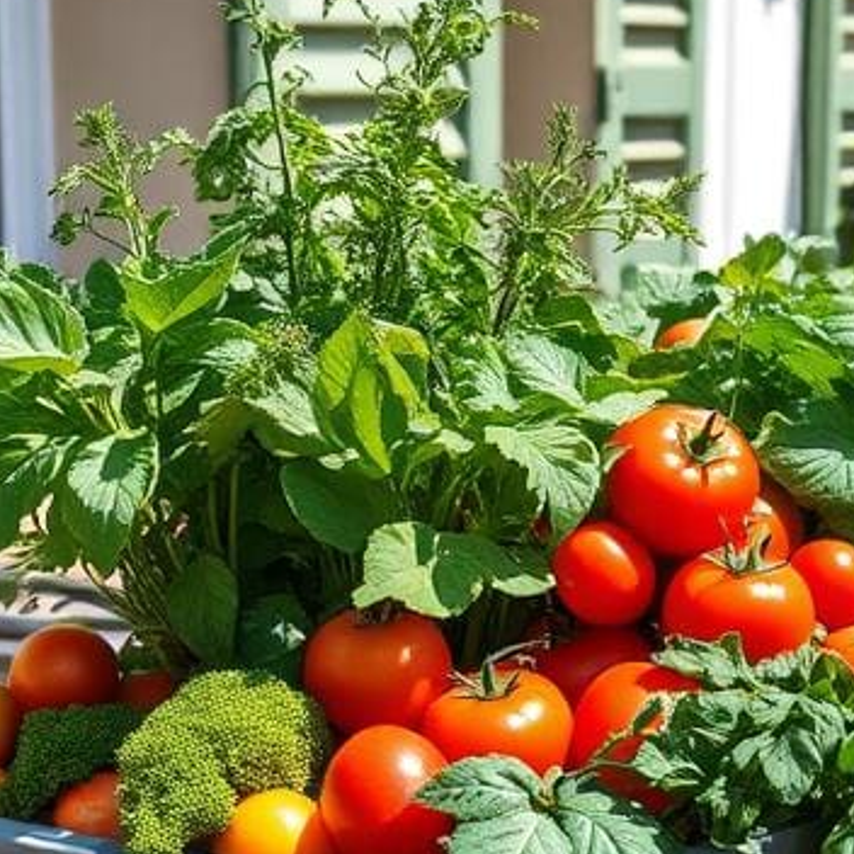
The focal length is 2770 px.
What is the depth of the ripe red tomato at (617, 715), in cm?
163.9
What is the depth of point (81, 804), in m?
1.624
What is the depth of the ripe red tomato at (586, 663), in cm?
171.9
